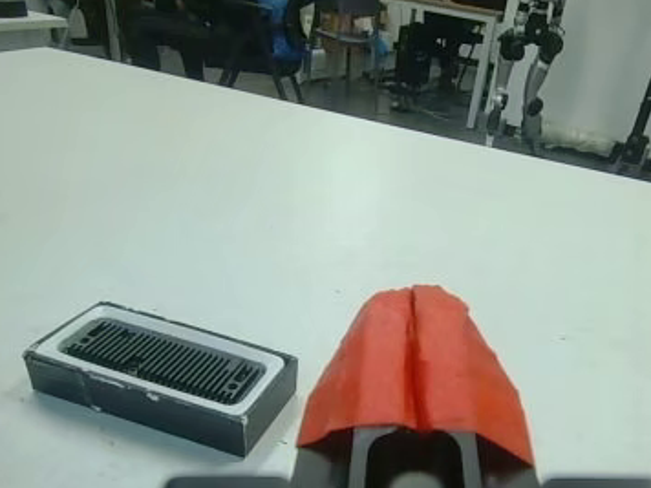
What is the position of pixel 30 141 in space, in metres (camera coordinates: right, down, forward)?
(-0.266, -0.088, 0.569)

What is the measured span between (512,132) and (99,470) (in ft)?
11.225

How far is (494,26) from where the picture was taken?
11.260 ft

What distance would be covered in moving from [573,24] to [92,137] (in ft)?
10.468

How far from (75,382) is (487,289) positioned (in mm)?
250

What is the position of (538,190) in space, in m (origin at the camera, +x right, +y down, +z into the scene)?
(0.221, -0.057, 0.564)

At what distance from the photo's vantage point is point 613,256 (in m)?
0.426

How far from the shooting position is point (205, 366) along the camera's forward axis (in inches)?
9.68

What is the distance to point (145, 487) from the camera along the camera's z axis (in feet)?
0.681

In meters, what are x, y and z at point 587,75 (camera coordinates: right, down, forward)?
(1.493, -0.957, 3.156)

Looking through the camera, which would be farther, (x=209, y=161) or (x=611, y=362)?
(x=209, y=161)

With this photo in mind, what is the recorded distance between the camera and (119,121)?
65.5 centimetres

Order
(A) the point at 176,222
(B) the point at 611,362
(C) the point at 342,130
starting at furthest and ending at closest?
(C) the point at 342,130
(A) the point at 176,222
(B) the point at 611,362

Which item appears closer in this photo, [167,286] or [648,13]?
[167,286]

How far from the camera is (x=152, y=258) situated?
37.8cm

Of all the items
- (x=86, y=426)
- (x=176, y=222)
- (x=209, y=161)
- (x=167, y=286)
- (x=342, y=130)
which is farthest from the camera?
(x=342, y=130)

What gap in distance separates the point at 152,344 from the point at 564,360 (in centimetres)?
21.8

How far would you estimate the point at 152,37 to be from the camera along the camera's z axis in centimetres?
270.1

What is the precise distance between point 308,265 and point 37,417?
0.618 feet

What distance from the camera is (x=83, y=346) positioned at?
0.841ft

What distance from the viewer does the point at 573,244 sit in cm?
44.6

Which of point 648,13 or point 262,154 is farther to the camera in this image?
point 648,13

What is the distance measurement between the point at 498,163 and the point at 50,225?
455mm
